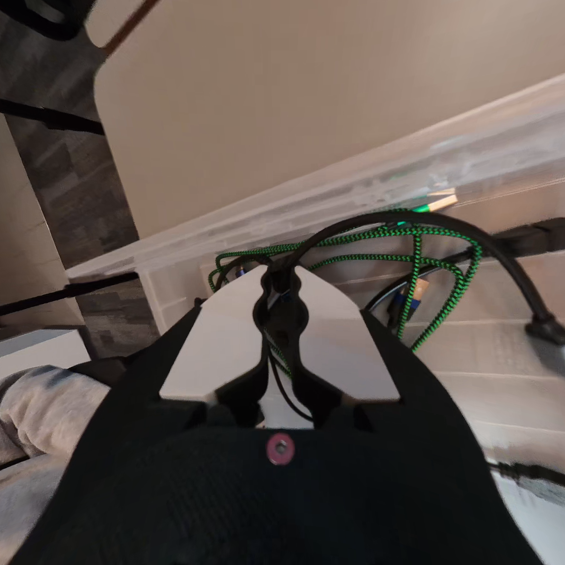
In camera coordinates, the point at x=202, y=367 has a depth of 72 mm.
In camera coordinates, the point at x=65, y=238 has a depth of 1902 mm.
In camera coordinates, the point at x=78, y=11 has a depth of 545 mm.
